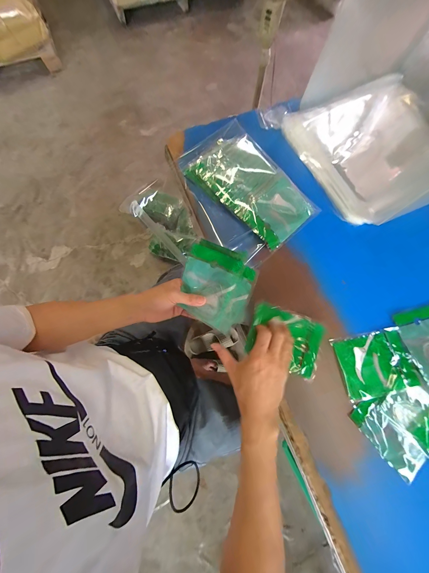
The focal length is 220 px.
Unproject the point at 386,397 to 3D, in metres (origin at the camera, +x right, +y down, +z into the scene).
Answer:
(0.304, 0.196, 0.390)

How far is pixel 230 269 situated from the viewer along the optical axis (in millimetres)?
394

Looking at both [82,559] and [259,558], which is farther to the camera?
[259,558]

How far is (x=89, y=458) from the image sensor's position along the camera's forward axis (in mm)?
266

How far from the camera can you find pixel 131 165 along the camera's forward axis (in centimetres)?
141.1

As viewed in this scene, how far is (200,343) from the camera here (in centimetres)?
108.7

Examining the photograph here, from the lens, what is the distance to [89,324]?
1.343 feet

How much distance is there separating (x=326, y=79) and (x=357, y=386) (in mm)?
656

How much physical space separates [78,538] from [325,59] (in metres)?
0.821

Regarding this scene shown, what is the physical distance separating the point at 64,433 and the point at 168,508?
3.540 feet

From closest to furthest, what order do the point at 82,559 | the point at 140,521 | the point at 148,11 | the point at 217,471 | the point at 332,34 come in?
the point at 82,559, the point at 140,521, the point at 332,34, the point at 217,471, the point at 148,11

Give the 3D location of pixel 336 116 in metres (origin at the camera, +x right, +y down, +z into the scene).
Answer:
(0.334, -0.465, 0.603)

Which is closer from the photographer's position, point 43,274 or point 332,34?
point 332,34

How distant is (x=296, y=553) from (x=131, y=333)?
115.4 cm

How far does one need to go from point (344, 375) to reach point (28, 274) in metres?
1.583

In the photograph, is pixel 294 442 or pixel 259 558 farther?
pixel 294 442

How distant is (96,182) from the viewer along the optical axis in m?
1.352

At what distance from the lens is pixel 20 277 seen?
4.177ft

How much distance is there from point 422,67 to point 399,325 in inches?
24.47

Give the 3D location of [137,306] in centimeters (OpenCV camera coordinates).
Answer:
(-14.2, 3.6, 40.5)

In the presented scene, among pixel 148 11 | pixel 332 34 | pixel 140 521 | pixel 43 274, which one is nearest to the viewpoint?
pixel 140 521

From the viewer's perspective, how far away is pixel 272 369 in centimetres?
34.4

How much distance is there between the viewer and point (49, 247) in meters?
1.270
